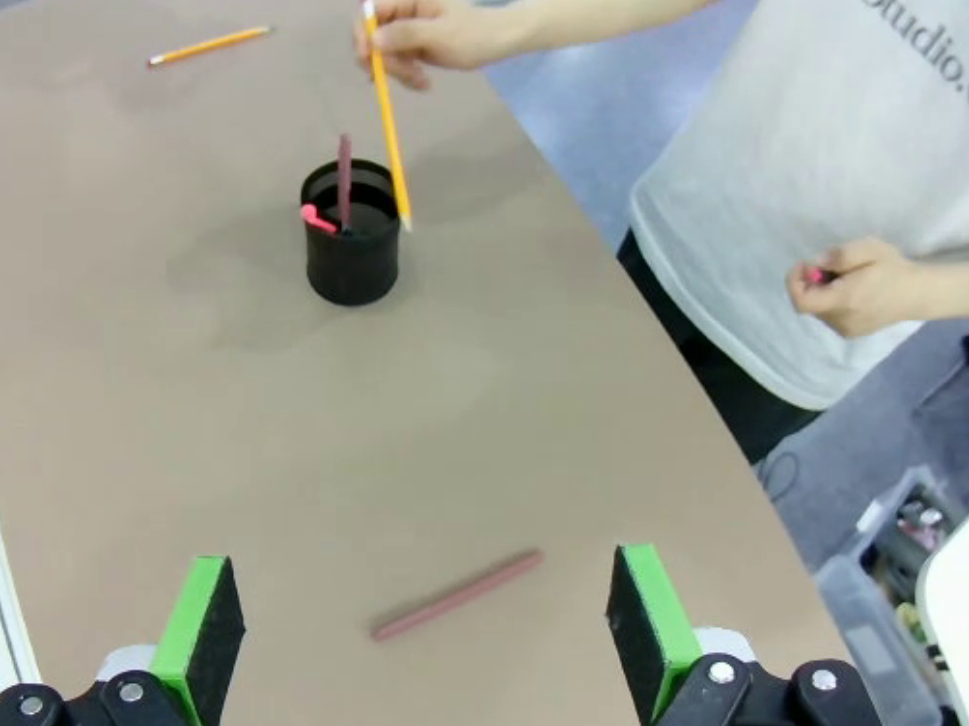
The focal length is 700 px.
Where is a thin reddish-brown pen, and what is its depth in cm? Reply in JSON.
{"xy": [531, 558], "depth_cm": 51.4}
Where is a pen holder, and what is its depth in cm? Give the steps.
Location: (350, 265)
Opposite edges: (306, 237), (398, 230)
Apparent size = √((398 − 306)² + (237 − 230)²) = 92 px
Physical size ≈ 7.4 cm
Depth = focal length × physical size ÷ apparent size = 700 × 7.4 ÷ 92 = 56.3 cm
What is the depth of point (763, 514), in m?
0.545
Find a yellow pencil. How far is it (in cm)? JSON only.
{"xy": [398, 172], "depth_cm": 51.5}
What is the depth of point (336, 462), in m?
0.542
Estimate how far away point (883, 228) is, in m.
0.490
